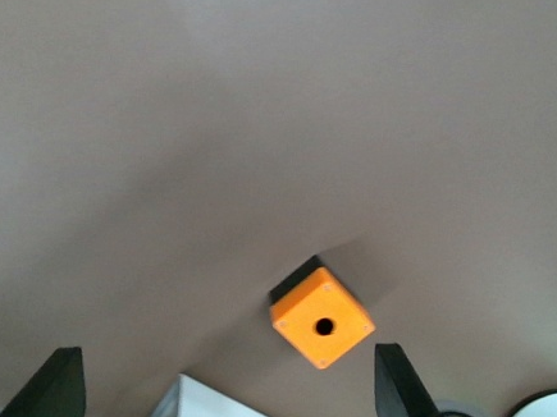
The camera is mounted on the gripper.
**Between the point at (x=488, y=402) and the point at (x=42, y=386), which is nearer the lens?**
the point at (x=42, y=386)

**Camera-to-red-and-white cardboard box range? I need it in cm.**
No red-and-white cardboard box in view, so I can't say.

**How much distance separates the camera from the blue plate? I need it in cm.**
I can't answer that: there isn't a blue plate in the photo.

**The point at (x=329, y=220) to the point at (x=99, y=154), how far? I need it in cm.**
approx. 24.8 centimeters

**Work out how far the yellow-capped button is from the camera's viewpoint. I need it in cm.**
approx. 52.3 centimeters

